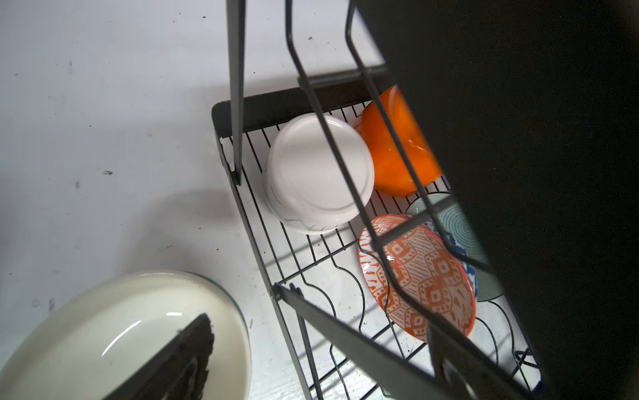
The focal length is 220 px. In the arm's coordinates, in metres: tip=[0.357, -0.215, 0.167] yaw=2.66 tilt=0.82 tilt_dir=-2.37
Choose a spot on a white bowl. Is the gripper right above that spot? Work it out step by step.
White bowl: at (318, 173)
Spot straight below the gripper: (268, 293)
Error right in the picture ≈ 0.027 m
Error up in the picture ≈ 0.097 m
Picture right, in the arm's axes = (cos(yaw), sin(yaw)) = (cos(2.66), sin(2.66)) = (-0.886, 0.463)
Picture up, in the arm's axes = (-sin(yaw), cos(yaw)) = (-0.463, -0.886)
Move = error right · picture right + error up · picture up = 0.027 · (-0.886, 0.463) + 0.097 · (-0.463, -0.886) = (-0.069, -0.073) m
Goal = tip + move = (0.357, -0.215) + (-0.069, -0.073) = (0.288, -0.288) m
Distance to move = √((-0.069)² + (-0.073)²) = 0.100 m
Lined up (within 0.02 m)? 0.100 ≥ 0.02, so no
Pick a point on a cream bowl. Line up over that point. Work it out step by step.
Cream bowl: at (103, 312)
Spot straight below the gripper: (268, 293)
Error right in the picture ≈ -0.106 m
Error up in the picture ≈ -0.001 m
Picture right, in the arm's axes = (cos(yaw), sin(yaw)) = (cos(2.66), sin(2.66)) = (-0.886, 0.463)
Picture up, in the arm's axes = (-sin(yaw), cos(yaw)) = (-0.463, -0.886)
Move = error right · picture right + error up · picture up = -0.106 · (-0.886, 0.463) + (-0.001) · (-0.463, -0.886) = (0.094, -0.048) m
Goal = tip + move = (0.357, -0.215) + (0.094, -0.048) = (0.451, -0.263) m
Distance to move = √(0.094² + (-0.048)²) = 0.106 m
Lined up to begin with (within 0.02 m)? 0.106 ≥ 0.02, so no
